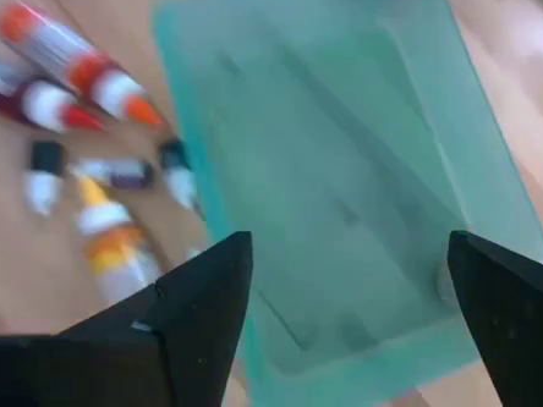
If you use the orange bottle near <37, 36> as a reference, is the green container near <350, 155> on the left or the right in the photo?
Right.
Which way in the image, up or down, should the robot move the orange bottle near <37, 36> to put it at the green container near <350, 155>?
Down.
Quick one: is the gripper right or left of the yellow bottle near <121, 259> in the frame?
Right.
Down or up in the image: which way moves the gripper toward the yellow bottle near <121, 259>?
Down.
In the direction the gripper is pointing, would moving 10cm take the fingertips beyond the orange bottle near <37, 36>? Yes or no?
No.
